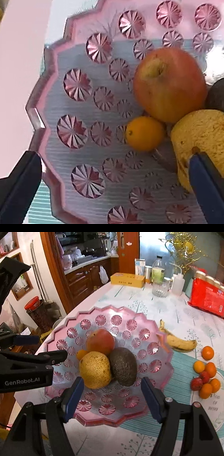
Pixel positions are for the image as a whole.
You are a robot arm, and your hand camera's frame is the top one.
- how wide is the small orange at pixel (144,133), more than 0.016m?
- yes
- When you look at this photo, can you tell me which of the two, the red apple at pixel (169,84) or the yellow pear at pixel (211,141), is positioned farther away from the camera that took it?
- the red apple
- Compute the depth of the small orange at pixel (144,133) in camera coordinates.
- 201mm
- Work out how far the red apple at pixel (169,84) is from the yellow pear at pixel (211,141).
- 59mm
